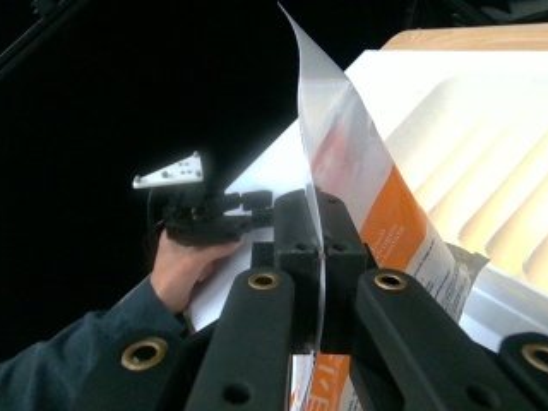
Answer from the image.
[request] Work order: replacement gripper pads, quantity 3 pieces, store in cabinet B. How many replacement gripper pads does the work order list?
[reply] The work order lists 3 pieces.
[request] Is pixel (288, 65) or is the point at (538, 196) the farther one from the camera? Answer in a sentence.
[reply] That would be pixel (288, 65).
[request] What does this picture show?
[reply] It shows your black gripper jaws closed on a thin, printed white and orange package, with a person's hand holding a dark device nearby.
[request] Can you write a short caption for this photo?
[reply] A black gripper holds the edge of a white and orange package while a hand reaches in from the left.
[request] Estimate the true distance between the point at (538, 196) and the bag at (384, 214). Round it. Tell me briefly.
[reply] About 17 centimeters.
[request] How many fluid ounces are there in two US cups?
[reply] 16 fluid ounces
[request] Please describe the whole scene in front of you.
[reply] Your black gripper, fitted with brass-coloured rings, is pinching a thin white and orange package with printed text. To the left, a person in a dark sleeve is holding a dark device with a white plate on it. A pale ridged surface is on the right, and the background is mostly black.
